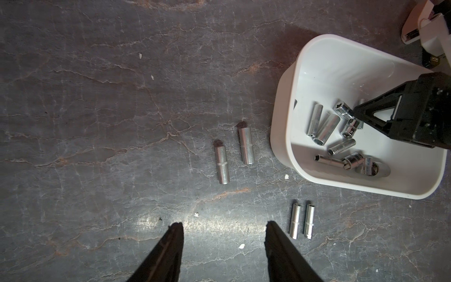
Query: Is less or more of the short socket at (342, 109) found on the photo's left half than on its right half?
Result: Less
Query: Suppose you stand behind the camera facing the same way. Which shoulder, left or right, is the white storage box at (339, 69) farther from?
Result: Left
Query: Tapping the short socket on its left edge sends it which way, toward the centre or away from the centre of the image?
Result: Away from the centre
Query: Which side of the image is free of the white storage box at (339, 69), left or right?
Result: Left
